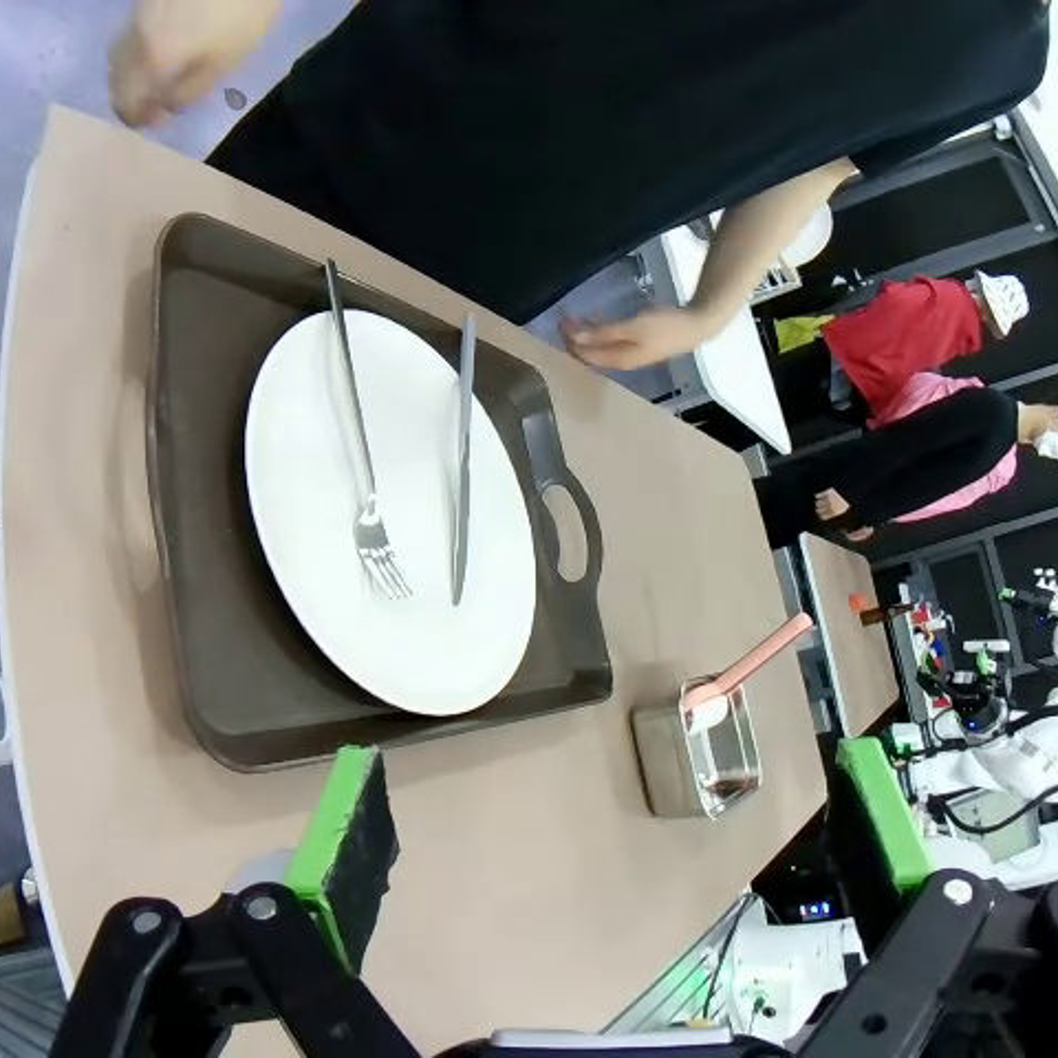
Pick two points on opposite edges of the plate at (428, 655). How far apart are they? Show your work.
Real size: about 24.8 cm
Opposite edges: (312, 319), (467, 708)
Apparent size = sqrt((467 - 312)^2 + (708 - 319)^2) = 419 px
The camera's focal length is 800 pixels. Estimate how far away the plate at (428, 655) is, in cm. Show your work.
Distance = focal length * real size / apparent size = 800 * 24.8 / 419 = 47.4 cm
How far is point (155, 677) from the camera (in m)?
0.313
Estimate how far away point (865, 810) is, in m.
0.120
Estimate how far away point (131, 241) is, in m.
0.352
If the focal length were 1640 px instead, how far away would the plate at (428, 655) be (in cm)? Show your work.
Distance = focal length * real size / apparent size = 1640 * 24.8 / 419 = 97.1 cm
